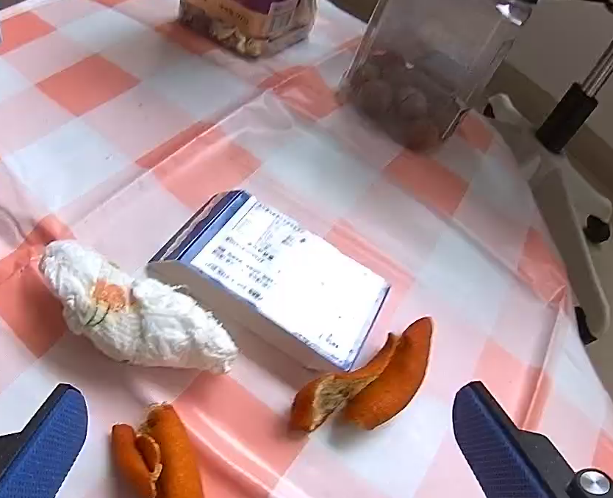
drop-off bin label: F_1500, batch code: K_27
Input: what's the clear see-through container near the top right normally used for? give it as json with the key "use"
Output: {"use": "storing things"}
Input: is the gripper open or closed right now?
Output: it's open
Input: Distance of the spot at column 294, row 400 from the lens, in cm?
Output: 18.3
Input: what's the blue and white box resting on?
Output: a checkered tablecloth
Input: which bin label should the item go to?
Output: it should go to the bin labelled F_1500.
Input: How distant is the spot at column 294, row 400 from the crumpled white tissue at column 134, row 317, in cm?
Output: 7.4
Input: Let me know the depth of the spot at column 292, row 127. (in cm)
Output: 29.5
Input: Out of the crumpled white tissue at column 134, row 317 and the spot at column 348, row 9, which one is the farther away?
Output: spot at column 348, row 9
